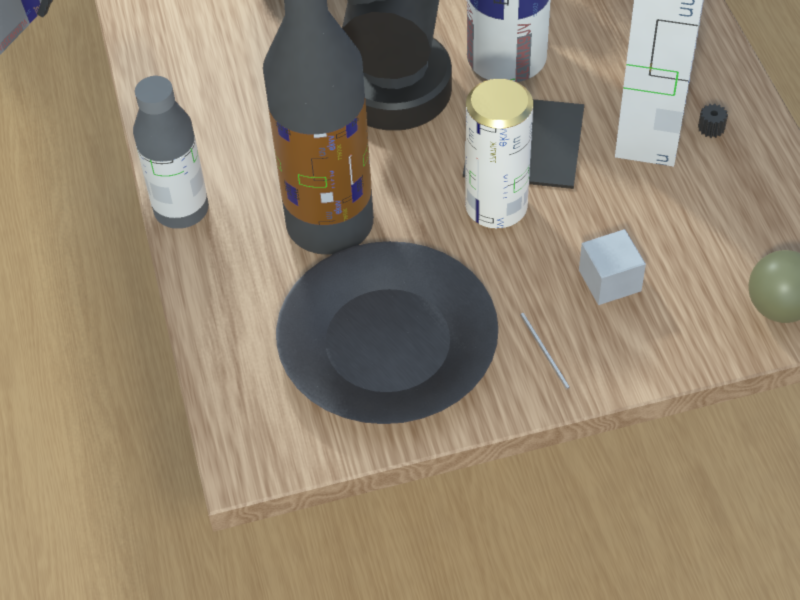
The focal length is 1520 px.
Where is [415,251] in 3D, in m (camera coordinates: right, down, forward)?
(0.013, -0.040, 1.260)

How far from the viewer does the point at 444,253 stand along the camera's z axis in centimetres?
125.6

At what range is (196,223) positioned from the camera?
1.31 m

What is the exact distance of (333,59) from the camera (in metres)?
1.12

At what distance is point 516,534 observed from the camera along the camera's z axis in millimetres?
1964

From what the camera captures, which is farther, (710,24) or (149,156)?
(710,24)

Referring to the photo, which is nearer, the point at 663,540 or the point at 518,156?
the point at 518,156

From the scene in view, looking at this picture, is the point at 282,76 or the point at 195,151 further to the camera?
the point at 195,151

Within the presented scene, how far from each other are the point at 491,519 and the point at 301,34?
101.2cm

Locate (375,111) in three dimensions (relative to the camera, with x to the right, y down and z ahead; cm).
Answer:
(-2.2, -16.6, 134.2)

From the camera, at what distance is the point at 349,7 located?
128.5 centimetres

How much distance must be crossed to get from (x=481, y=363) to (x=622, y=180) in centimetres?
23.8

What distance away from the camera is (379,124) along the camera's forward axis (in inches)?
53.32

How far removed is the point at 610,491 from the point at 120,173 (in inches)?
35.79

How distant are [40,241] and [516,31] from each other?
114.8cm

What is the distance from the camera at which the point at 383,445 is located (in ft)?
3.84

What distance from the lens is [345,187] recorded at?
122.0 centimetres
